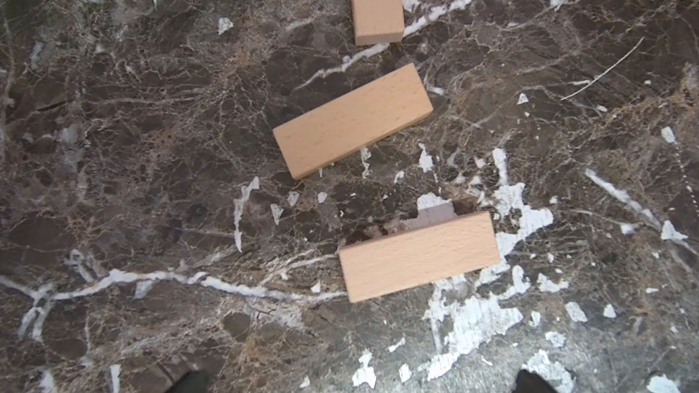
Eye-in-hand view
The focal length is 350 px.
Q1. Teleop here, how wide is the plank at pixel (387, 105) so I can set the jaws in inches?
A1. 1.2 inches

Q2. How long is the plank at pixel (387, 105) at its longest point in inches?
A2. 3.5 inches

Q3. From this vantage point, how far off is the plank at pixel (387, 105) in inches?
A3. 8.0 inches

